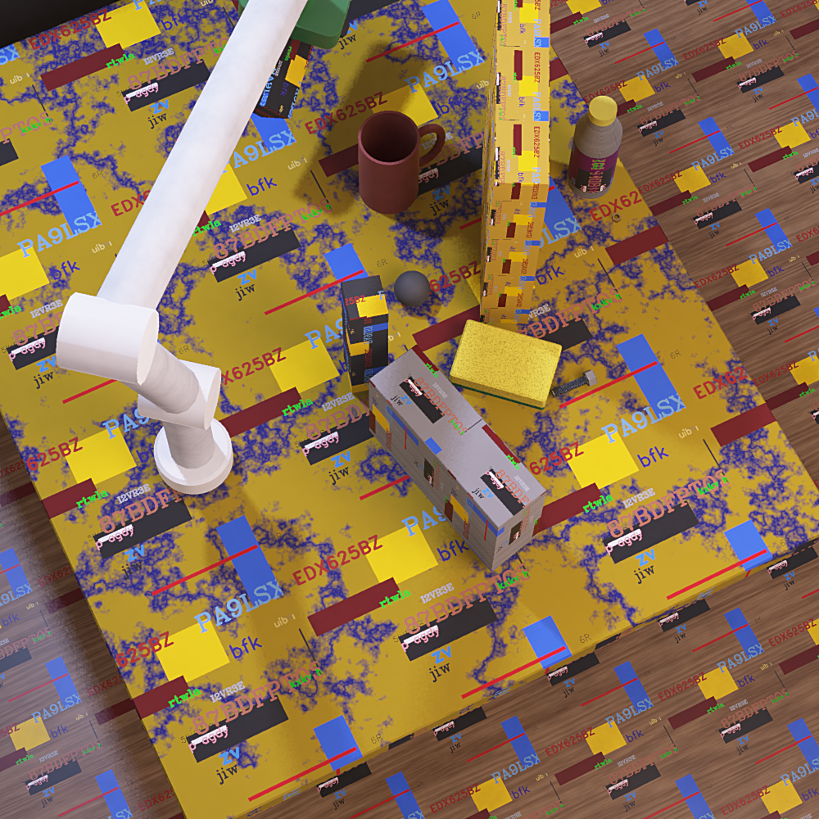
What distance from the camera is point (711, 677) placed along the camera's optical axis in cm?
290.9

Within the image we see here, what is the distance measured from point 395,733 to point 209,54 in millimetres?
826

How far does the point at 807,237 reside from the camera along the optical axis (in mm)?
3164

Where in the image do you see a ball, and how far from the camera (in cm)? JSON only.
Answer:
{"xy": [412, 288], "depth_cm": 230.9}

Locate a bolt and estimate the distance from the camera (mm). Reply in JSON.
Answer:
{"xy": [576, 383], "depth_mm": 2299}

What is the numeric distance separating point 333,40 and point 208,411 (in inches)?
16.20

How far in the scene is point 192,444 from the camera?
85.34 inches

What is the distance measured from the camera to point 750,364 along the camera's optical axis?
3085 millimetres

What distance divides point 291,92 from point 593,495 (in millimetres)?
535

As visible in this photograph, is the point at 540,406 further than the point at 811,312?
No

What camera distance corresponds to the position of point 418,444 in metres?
2.153

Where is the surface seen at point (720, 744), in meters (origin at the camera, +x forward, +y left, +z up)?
(2.875, -0.420, -0.453)

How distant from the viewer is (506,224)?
2118mm

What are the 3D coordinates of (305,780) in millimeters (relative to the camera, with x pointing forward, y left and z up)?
(2144, 105, -374)

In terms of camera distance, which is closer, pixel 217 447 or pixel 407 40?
pixel 217 447

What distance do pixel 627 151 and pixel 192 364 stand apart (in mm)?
1297

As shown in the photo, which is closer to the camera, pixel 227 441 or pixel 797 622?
pixel 227 441

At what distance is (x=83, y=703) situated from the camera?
288.5 cm

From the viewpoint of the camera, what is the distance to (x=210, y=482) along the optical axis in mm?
2234
